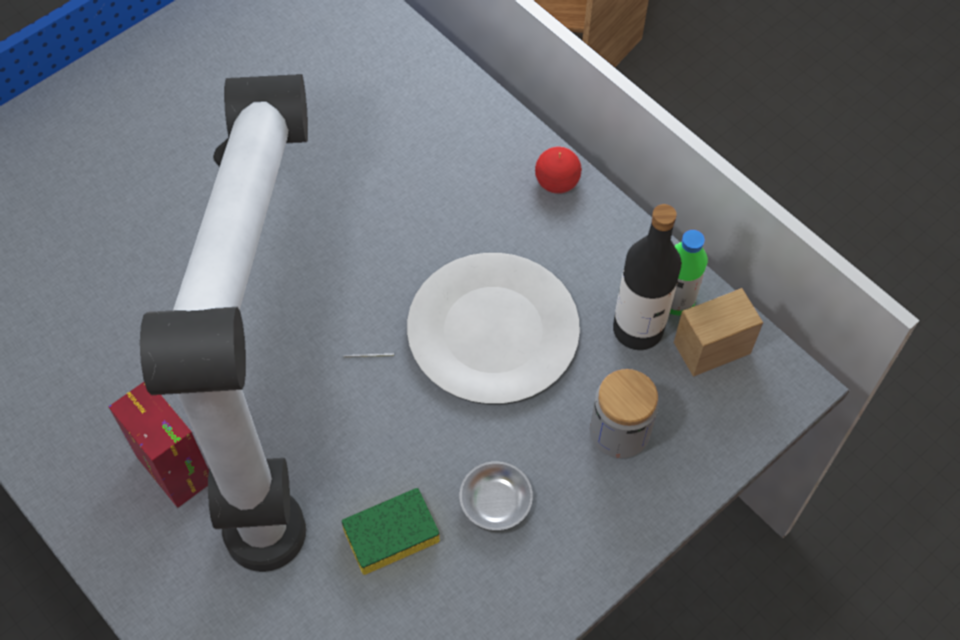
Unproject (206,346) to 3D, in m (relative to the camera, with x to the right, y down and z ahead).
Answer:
(-0.267, 0.026, 1.273)

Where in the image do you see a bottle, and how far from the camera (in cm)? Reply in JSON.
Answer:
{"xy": [648, 284], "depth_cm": 174.9}

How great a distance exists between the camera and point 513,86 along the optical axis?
7.509 feet

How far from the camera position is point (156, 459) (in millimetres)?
1647

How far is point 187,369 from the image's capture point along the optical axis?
1.276 metres

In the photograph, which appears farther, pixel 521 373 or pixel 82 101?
pixel 82 101

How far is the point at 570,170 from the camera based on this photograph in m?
1.996

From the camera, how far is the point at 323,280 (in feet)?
6.450

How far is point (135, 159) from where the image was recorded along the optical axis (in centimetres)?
207.4

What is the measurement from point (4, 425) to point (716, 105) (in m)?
1.860

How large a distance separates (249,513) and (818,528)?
53.47 inches

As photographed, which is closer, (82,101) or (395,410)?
(395,410)

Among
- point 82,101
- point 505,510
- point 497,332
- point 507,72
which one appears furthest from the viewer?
point 507,72

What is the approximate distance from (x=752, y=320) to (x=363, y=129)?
2.315 feet

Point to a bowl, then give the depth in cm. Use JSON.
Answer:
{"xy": [496, 495], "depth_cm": 179.4}

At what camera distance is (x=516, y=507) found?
178.4 centimetres

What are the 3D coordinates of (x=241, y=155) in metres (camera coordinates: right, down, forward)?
(-0.271, -0.187, 1.480)

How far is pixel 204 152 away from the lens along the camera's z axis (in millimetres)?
2081

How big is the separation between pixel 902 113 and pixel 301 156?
163.2cm
